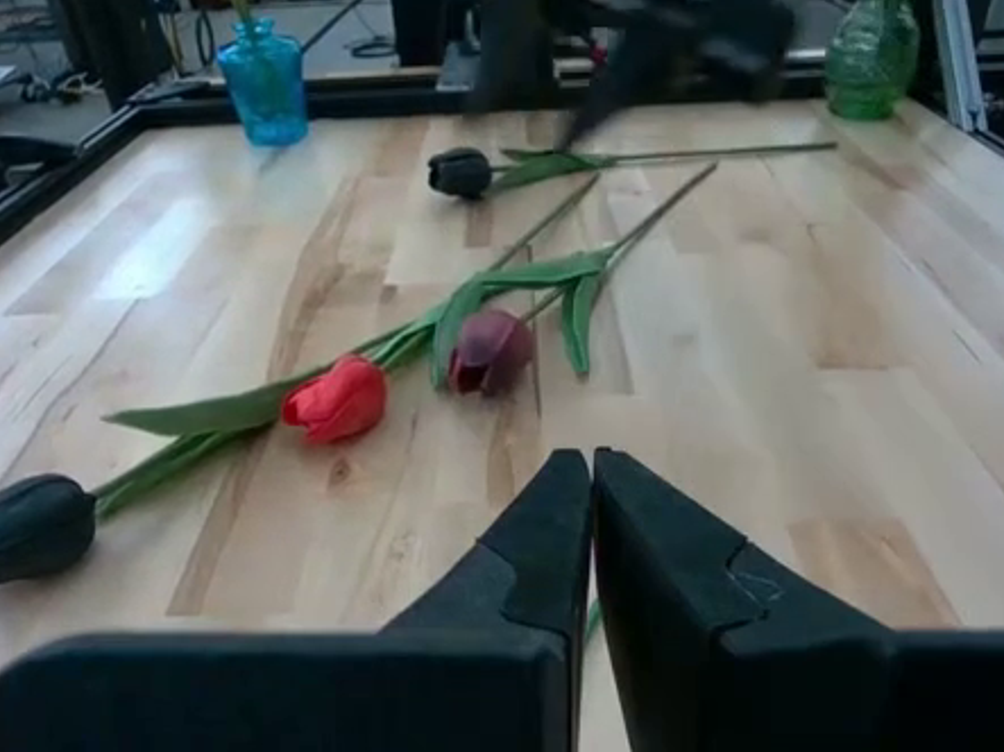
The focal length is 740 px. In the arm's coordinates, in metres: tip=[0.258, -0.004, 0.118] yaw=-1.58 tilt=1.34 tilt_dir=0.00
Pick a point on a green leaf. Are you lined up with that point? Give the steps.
Green leaf: at (579, 297)
Where the gripper would land, going straight down: below the picture
Offset right in the picture ≈ 0.014 m
Offset up in the picture ≈ 0.275 m
Picture right, in the arm's axes = (cos(yaw), sin(yaw)) = (cos(-1.58), sin(-1.58)) = (-0.009, -1.000)
Picture up, in the arm's axes = (-sin(yaw), cos(yaw)) = (1.000, -0.009)
Move = offset right * picture right + offset up * picture up = 0.014 * (-0.009, -1.000) + 0.275 * (1.000, -0.009) = (0.275, -0.016) m
Target = tip + move = (0.258, -0.004) + (0.275, -0.016) = (0.533, -0.020) m
Length of the move = sqrt(0.275^2 + (-0.016)^2) = 0.275 m
Lined up (within 0.02 m)? 0.275 >= 0.02, so no
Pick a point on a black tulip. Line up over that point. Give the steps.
Black tulip: at (21, 537)
Where the gripper would land, going straight down: below the picture
Offset right in the picture ≈ -0.187 m
Offset up in the picture ≈ 0.090 m
Picture right, in the arm's axes = (cos(yaw), sin(yaw)) = (cos(-1.58), sin(-1.58)) = (-0.009, -1.000)
Picture up, in the arm's axes = (-sin(yaw), cos(yaw)) = (1.000, -0.009)
Move = offset right * picture right + offset up * picture up = -0.187 * (-0.009, -1.000) + 0.090 * (1.000, -0.009) = (0.092, 0.186) m
Target = tip + move = (0.258, -0.004) + (0.092, 0.186) = (0.350, 0.182) m
Length of the move = sqrt(0.092^2 + 0.186^2) = 0.208 m
Lined up before moving (within 0.02 m)? 0.208 >= 0.02, so no
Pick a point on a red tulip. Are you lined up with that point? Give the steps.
Red tulip: at (338, 402)
Where the gripper would land, going straight down: below the picture
Offset right in the picture ≈ -0.094 m
Offset up in the picture ≈ 0.165 m
Picture right, in the arm's axes = (cos(yaw), sin(yaw)) = (cos(-1.58), sin(-1.58)) = (-0.009, -1.000)
Picture up, in the arm's axes = (-sin(yaw), cos(yaw)) = (1.000, -0.009)
Move = offset right * picture right + offset up * picture up = -0.094 * (-0.009, -1.000) + 0.165 * (1.000, -0.009) = (0.166, 0.093) m
Target = tip + move = (0.258, -0.004) + (0.166, 0.093) = (0.424, 0.089) m
Length of the move = sqrt(0.166^2 + 0.093^2) = 0.190 m
Lined up (within 0.02 m)? 0.190 >= 0.02, so no
